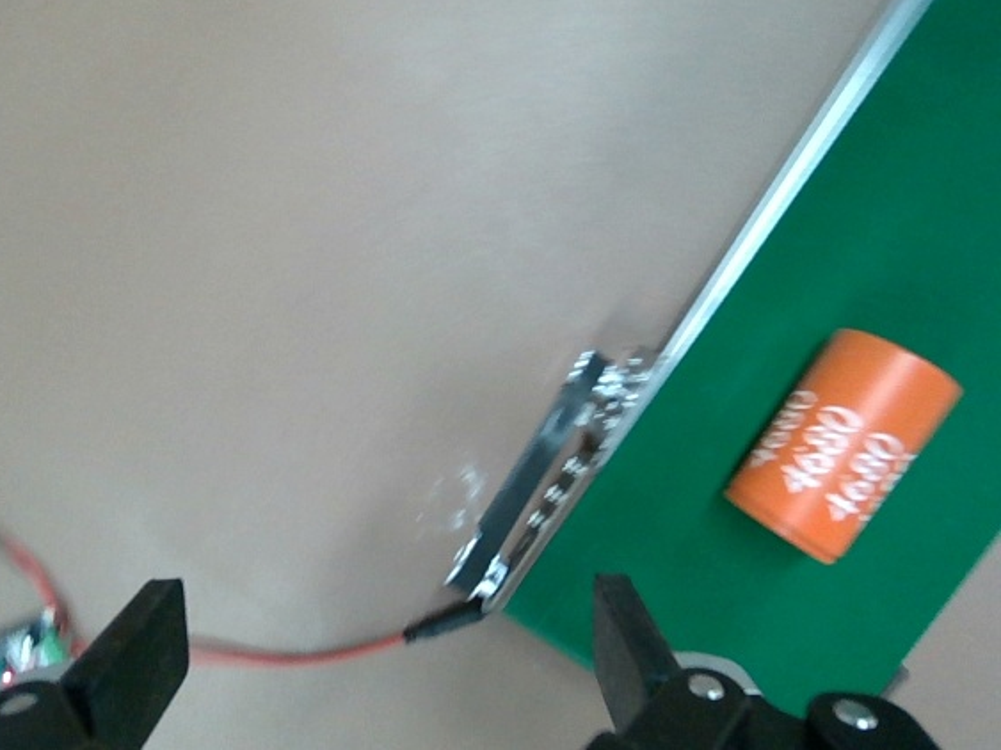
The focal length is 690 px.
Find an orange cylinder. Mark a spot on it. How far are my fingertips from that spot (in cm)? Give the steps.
Where the fingertips would meet: pixel (394, 591), depth ~ 16.4 cm
Orange cylinder: pixel (845, 438), depth ~ 26.2 cm
Ahead = object depth - fingertip depth = 26.2 - 16.4 = 9.8 cm
Right of the fingertips ~ 16.7 cm
Down from the fingertips ~ -2.1 cm
Straight-line distance = sqrt(ahead**2 + right**2 + down**2) = sqrt(9.8**2 + 16.7**2 + (-2.1)**2) = 19.5 cm
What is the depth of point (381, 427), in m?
0.366
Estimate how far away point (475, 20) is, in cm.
35.0
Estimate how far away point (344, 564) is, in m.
0.372
